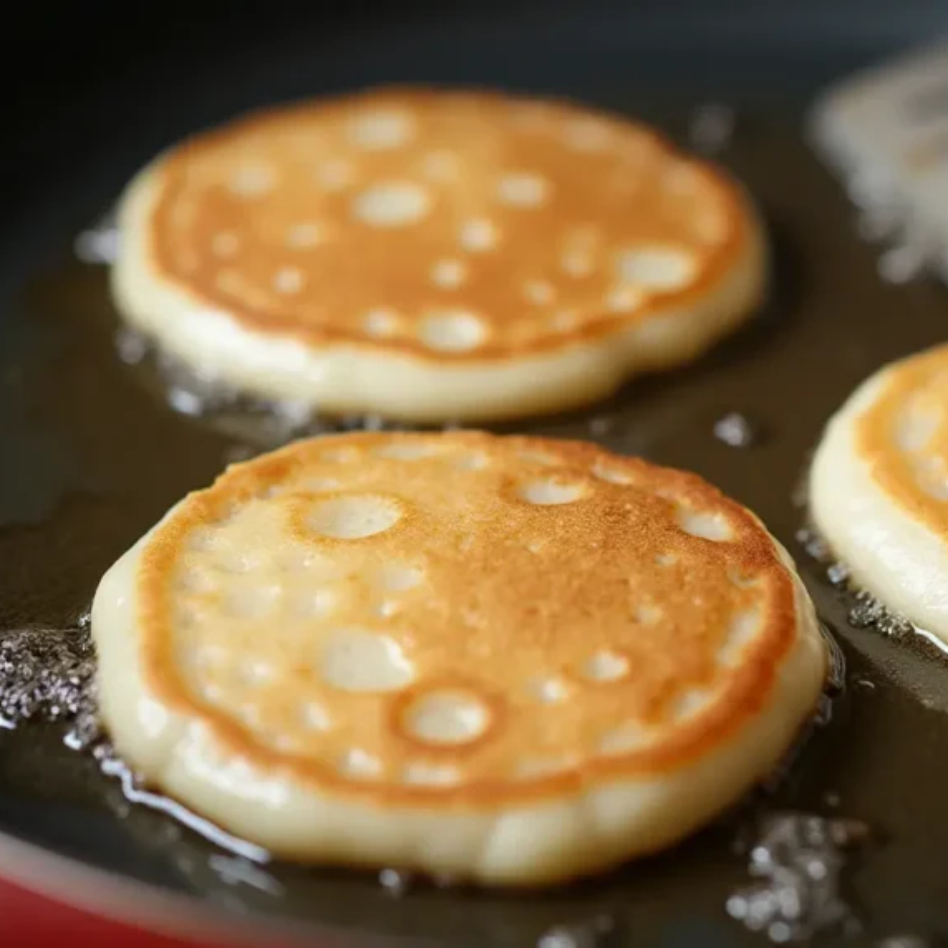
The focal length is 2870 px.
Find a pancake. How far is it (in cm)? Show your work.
Position in the image: (458, 652)
Endpoints: (96, 647), (826, 662)
Size in pixels = √((826 − 96)² + (662 − 647)²) = 730 px
Actual size ≈ 8.8 cm
Depth = focal length × actual size / size in pixels = 2870 × 8.8 / 730 = 34.6 cm
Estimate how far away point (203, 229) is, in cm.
44.1
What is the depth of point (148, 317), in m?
0.433
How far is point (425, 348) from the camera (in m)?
0.411
